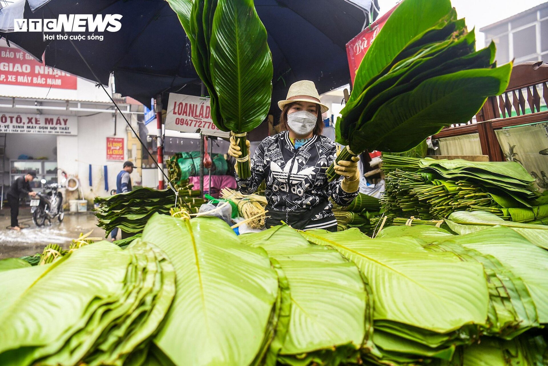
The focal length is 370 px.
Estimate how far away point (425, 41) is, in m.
0.862
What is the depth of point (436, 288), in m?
0.794
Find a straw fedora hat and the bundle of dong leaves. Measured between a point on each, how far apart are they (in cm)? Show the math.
Straw fedora hat: at (303, 94), depth ≈ 192.5 cm
Bundle of dong leaves: at (143, 207), depth ≈ 213.8 cm
Difference across the image ≈ 107.6 cm
Depth difference = 213.8 − 192.5 = 21.3 cm
Distance = √(difference across the image² + depth difference²) = √(107.6² + 21.3²) = 109.7 cm
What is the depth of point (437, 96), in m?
0.871
